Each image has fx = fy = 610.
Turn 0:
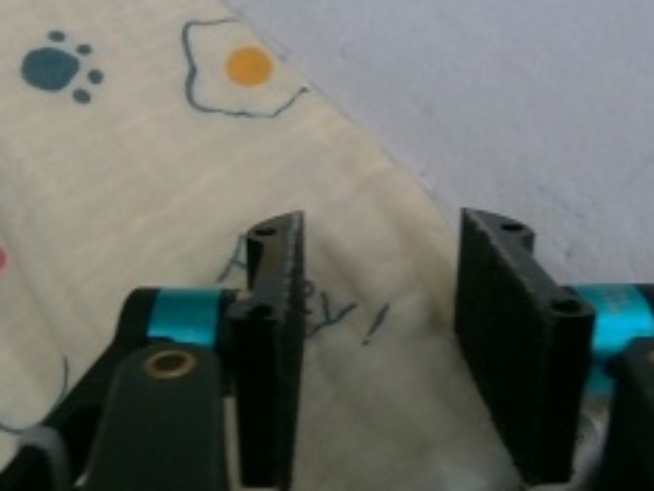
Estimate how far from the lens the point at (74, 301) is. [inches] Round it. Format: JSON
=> {"answer_in": 4}
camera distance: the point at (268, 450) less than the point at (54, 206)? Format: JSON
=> {"answer": true}
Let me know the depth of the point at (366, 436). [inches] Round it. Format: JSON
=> {"answer_in": 4}
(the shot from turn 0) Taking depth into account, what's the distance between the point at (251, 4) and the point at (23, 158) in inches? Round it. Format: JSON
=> {"answer_in": 3}
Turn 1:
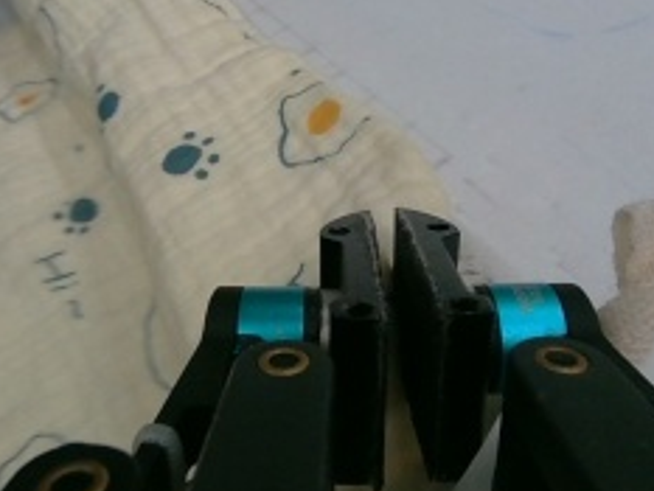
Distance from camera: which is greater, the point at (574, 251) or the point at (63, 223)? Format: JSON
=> {"answer": "point at (63, 223)"}
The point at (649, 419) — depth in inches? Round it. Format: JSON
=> {"answer_in": 2}
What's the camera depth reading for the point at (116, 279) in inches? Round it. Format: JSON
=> {"answer_in": 8}
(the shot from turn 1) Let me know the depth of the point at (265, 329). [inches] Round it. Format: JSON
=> {"answer_in": 3}
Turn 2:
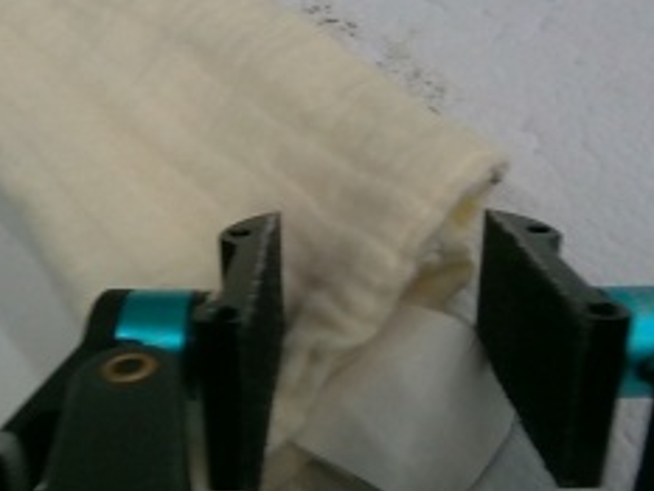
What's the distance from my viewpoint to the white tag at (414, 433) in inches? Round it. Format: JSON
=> {"answer_in": 3}
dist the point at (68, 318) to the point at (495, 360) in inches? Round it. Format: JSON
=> {"answer_in": 3}
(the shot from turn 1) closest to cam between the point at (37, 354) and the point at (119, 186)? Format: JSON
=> {"answer": "point at (37, 354)"}
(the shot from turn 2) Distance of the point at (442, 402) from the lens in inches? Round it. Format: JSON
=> {"answer_in": 4}
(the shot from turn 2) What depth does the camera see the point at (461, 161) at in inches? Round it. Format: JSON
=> {"answer_in": 4}
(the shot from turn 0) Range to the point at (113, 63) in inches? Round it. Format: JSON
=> {"answer_in": 5}
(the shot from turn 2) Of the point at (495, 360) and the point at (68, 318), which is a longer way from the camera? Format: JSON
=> {"answer": "point at (68, 318)"}
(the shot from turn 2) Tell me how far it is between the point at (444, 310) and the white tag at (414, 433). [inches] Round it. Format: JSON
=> {"answer_in": 1}
